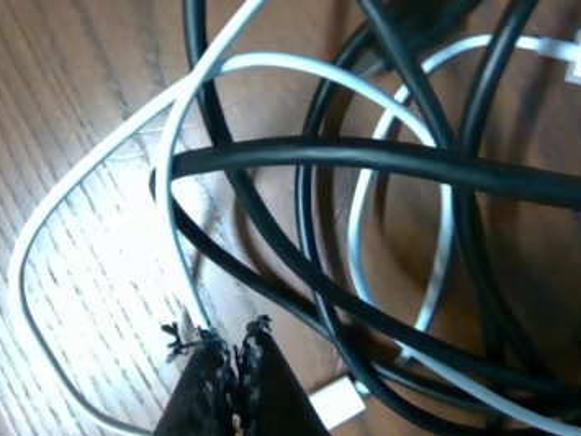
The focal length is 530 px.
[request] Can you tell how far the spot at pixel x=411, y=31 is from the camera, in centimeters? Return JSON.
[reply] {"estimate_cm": 13.9}
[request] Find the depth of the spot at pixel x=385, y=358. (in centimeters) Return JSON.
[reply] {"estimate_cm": 15.2}
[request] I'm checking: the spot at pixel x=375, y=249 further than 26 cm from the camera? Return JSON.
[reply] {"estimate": false}
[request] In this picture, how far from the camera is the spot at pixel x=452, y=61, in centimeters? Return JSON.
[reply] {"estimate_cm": 14.0}
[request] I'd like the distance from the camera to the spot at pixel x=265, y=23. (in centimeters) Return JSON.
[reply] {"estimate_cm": 14.5}
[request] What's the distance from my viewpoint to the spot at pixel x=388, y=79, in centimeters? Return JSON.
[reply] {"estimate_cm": 14.3}
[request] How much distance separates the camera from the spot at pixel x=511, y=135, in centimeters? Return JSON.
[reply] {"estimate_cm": 14.1}
